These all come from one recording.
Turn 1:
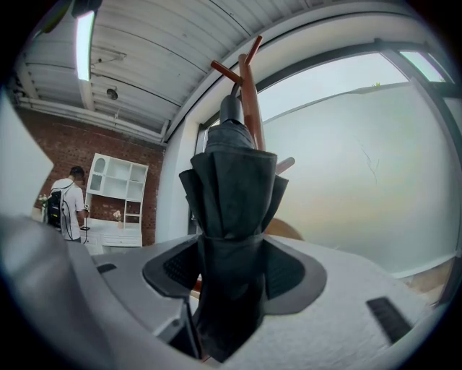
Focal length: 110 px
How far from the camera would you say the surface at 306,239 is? about 55.3 cm
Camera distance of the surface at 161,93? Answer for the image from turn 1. about 129.8 cm
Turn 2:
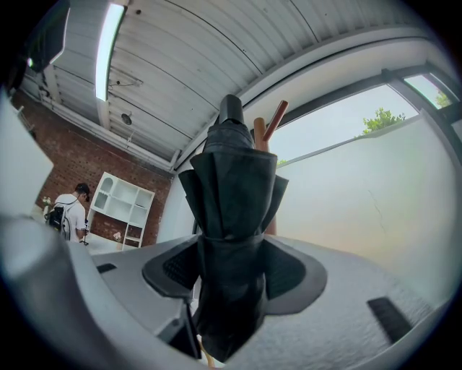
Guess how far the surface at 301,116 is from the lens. about 88.8 cm
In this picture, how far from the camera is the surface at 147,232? about 179.3 cm
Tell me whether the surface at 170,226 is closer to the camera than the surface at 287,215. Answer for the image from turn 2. no
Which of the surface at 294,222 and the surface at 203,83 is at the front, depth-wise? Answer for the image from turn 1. the surface at 294,222
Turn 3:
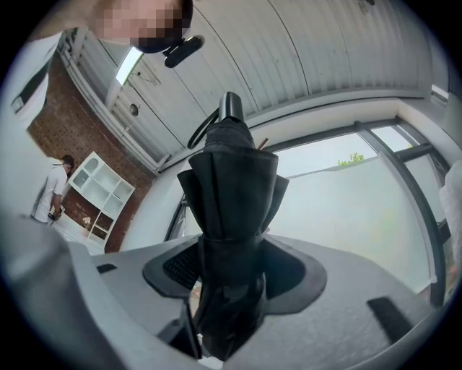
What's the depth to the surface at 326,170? about 83.1 cm
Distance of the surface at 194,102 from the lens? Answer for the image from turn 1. about 137.2 cm
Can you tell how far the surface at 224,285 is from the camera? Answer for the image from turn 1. about 7.1 cm
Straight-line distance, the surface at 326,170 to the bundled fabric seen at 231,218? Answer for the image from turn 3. about 117.5 cm
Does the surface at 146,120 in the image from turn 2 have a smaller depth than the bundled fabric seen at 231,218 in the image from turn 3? no
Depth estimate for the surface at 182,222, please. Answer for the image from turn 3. about 147.2 cm
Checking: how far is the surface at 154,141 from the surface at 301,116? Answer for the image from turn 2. about 262.6 cm
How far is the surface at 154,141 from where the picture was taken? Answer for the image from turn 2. about 200.7 cm
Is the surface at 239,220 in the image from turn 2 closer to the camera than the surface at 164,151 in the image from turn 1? yes
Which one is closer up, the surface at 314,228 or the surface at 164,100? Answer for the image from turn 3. the surface at 314,228
